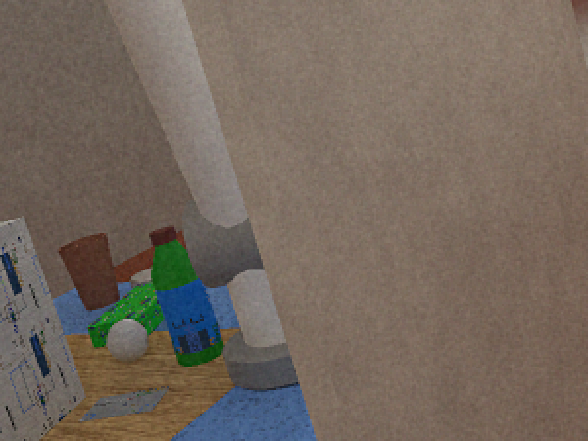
Q: What's the distance from my viewpoint to the point at (71, 377), in centimeters? Tell me briefly.
A: Depth: 81.4 centimetres.
Q: What's the z-distance of the bottle located at (183, 302) from the camera, in centimeters? Tell me briefly.
A: Depth: 82.5 centimetres.
Q: What's farther from the viewpoint: the point at (261, 359) or the ball located at (128, 340)? Tell me briefly.
A: The ball located at (128, 340) is further away.
Q: Find the distance between the point at (275, 287) and the camera. In centimeters, please. Tell me briefly.
A: Around 37.9 centimetres.
Q: Looking at this photo, what's the depth of the point at (261, 275), in centimeters? Tell me briefly.
A: About 71.8 centimetres.
Q: The point at (265, 300) or the point at (73, 273), which one's closer? Tell me briefly.
A: That's the point at (265, 300).
